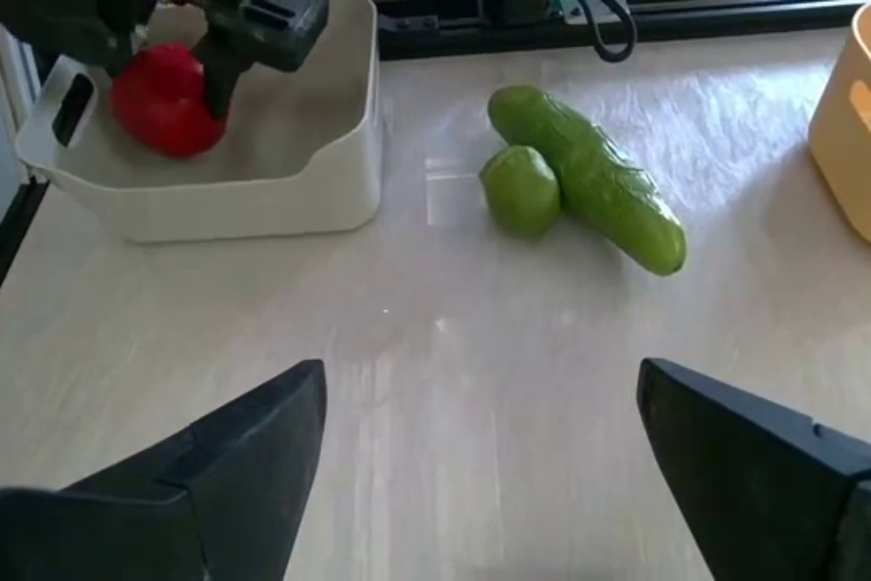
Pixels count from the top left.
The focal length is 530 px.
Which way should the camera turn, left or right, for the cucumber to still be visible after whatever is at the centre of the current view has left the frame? right
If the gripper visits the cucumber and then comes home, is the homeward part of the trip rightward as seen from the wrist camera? no
